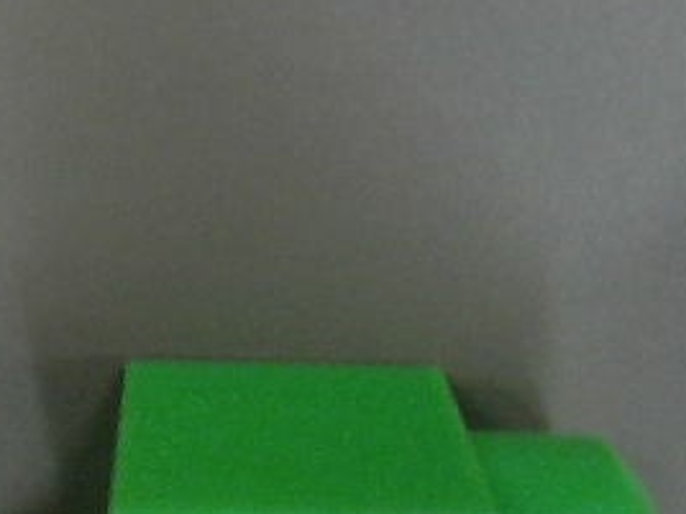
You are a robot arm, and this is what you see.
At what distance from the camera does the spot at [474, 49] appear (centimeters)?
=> approx. 13.2 centimeters
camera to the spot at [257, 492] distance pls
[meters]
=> approx. 0.118 meters
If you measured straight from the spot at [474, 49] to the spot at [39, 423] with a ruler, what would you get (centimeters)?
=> approx. 6.8 centimeters
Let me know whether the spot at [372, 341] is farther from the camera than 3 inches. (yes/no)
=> yes
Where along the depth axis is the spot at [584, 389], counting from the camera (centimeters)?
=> approx. 15.0 centimeters
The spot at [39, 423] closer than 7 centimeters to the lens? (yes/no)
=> no
